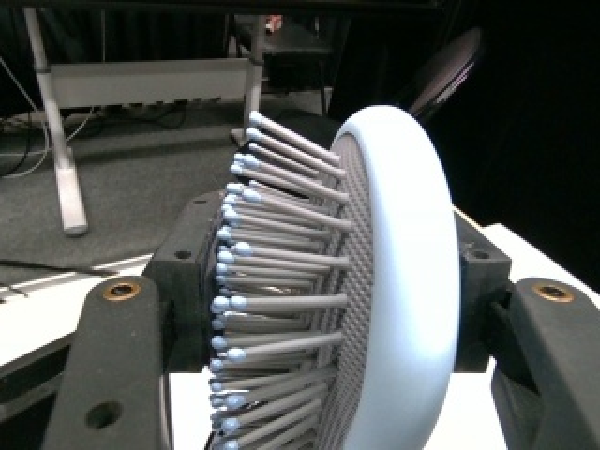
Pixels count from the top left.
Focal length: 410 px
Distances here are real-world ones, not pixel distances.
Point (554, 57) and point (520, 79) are 0.094 m apart.
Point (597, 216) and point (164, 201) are 1.284 m apart.
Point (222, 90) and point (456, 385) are 1.541 m apart.
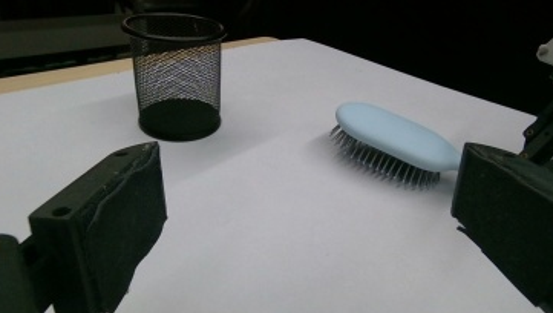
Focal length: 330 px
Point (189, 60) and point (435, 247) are 0.249 m apart.
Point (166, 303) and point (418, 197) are 0.224 m apart.
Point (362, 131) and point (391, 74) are 0.316 m apart.
